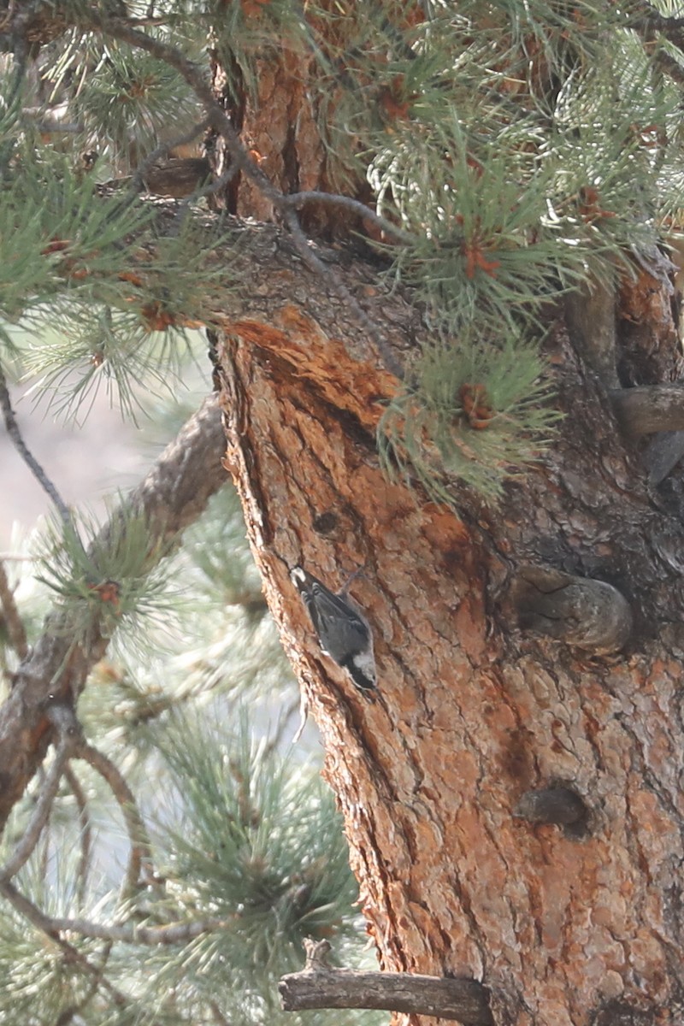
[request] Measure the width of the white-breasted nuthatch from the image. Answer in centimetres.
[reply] 5
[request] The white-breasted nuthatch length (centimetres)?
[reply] 14
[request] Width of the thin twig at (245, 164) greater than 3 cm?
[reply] no
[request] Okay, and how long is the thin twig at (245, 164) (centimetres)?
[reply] 42
